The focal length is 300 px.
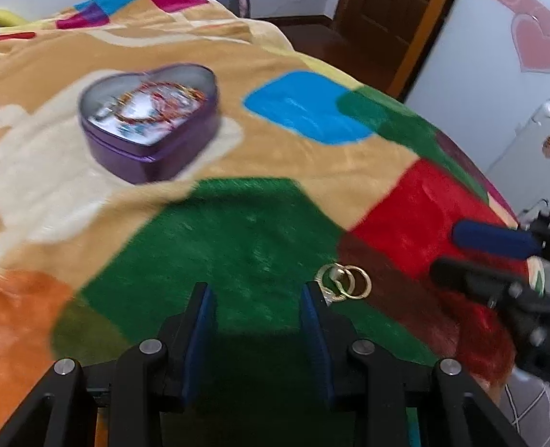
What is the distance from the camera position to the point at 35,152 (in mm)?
161

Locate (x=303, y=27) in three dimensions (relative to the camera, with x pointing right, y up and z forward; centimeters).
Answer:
(21.9, 134.9, 172.3)

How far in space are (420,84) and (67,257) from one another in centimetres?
124.8

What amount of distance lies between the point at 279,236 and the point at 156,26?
51.6cm

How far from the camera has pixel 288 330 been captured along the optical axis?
0.13 m

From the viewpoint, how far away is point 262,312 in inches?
5.07

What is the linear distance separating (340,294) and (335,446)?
0.07 meters

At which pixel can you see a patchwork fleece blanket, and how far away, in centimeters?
[17,138], 16.1 centimeters

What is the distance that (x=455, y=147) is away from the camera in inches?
10.45

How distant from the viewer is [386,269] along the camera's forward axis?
0.15 m

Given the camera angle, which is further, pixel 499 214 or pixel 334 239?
pixel 499 214

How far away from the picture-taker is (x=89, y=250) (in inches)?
5.10

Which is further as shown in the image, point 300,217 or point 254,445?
point 300,217

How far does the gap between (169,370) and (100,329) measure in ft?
0.20

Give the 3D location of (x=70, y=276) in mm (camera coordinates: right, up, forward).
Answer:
(-101, -27, 120)

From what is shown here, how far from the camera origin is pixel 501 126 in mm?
793

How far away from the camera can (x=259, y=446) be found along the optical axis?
9.2 centimetres

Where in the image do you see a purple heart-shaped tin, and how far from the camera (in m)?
[151,123], 0.165 m

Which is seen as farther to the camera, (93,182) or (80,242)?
(93,182)
